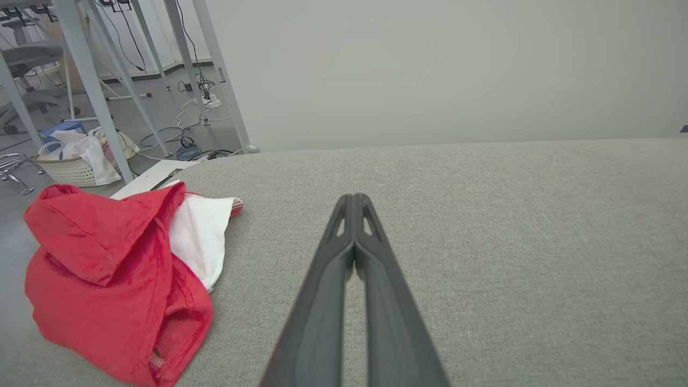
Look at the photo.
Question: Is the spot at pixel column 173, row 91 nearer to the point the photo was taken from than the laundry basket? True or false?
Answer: False.

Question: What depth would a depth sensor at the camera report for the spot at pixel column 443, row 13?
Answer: 50.8cm.

